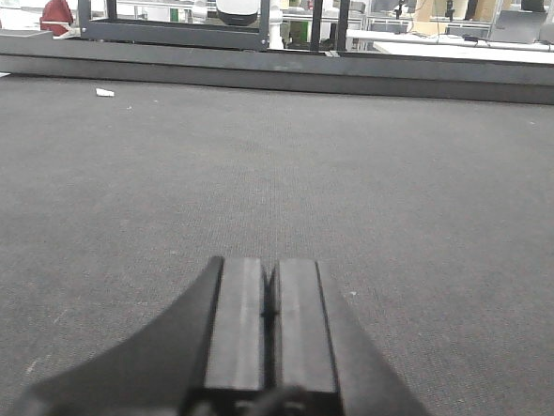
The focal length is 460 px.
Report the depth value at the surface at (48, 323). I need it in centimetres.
About 29.3 centimetres
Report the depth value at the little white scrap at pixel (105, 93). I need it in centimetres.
About 86.9 centimetres
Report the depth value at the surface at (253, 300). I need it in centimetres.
About 10.0 centimetres
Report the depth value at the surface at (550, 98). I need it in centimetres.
About 100.2 centimetres
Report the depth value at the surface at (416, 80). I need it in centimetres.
About 99.2 centimetres
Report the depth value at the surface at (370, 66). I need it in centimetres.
About 98.0 centimetres
